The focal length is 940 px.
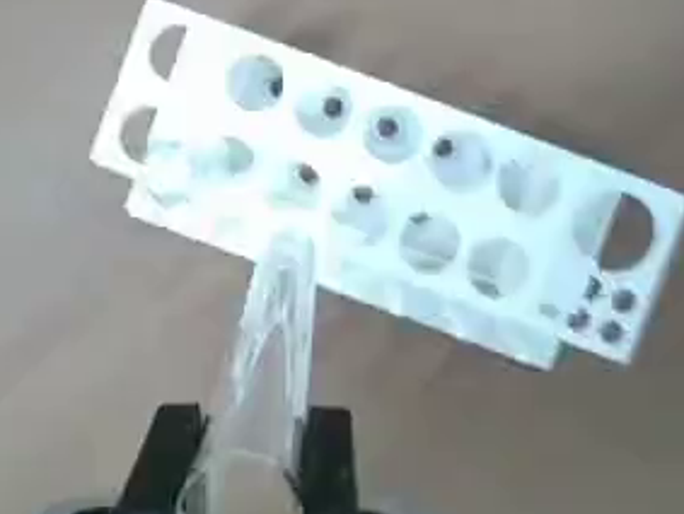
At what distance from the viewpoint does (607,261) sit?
0.458 meters

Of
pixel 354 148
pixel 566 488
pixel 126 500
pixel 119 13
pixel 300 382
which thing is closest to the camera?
pixel 126 500

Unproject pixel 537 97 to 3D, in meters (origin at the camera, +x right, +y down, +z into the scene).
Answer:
(0.093, -0.077, 0.447)

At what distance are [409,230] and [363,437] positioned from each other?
152 mm

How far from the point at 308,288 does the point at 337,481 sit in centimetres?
10.7

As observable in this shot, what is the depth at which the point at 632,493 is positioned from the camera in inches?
18.81

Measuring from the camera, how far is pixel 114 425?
479mm

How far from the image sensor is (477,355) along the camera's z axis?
469 mm

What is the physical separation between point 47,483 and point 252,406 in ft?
1.196

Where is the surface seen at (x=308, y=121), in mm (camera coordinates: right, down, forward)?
(-13, -52, 356)

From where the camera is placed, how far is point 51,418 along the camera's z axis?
1.571ft

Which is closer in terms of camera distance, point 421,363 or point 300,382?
point 300,382

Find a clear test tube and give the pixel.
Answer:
(264, 380)

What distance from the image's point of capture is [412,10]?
441mm

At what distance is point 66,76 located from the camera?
45.0 centimetres

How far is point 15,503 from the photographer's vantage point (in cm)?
48.6

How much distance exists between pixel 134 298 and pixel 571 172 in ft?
0.742

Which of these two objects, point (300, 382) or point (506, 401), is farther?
point (506, 401)
